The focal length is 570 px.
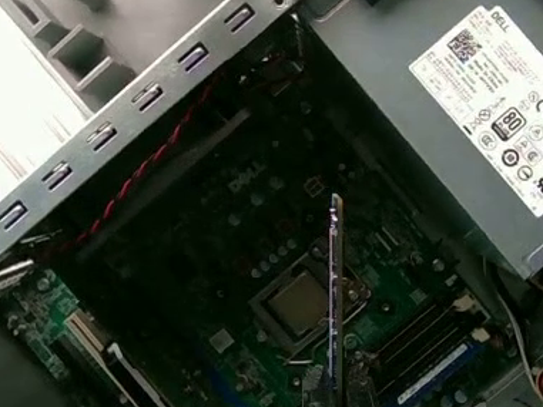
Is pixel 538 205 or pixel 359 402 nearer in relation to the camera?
pixel 359 402

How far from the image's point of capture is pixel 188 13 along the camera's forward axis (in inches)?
14.43

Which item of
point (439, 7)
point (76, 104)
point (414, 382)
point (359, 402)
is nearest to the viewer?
point (359, 402)

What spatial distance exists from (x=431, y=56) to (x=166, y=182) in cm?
11.3

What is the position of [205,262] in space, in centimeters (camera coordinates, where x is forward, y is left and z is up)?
(36.8, 4.1, -3.7)

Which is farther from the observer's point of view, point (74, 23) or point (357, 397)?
point (74, 23)

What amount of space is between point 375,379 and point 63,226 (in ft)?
0.730

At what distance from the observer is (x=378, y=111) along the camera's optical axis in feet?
0.721

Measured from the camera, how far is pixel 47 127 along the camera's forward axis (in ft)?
1.255

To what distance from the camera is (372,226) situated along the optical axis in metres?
0.360

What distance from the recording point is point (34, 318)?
0.377m

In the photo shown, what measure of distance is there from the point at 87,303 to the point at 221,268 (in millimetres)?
91

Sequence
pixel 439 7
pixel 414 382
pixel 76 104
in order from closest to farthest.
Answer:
pixel 439 7 < pixel 414 382 < pixel 76 104

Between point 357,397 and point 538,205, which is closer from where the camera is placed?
point 357,397

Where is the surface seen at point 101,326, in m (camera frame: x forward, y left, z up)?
(0.301, 0.087, -0.063)

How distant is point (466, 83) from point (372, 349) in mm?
207

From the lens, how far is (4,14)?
37.8 centimetres

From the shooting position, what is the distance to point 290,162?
0.359 m

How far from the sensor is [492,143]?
0.698ft

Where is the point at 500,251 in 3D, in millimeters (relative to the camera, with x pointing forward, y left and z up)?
(216, -89, -18)

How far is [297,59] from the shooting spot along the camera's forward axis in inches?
13.05

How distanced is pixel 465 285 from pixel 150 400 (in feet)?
0.658

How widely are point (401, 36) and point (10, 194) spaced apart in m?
0.157
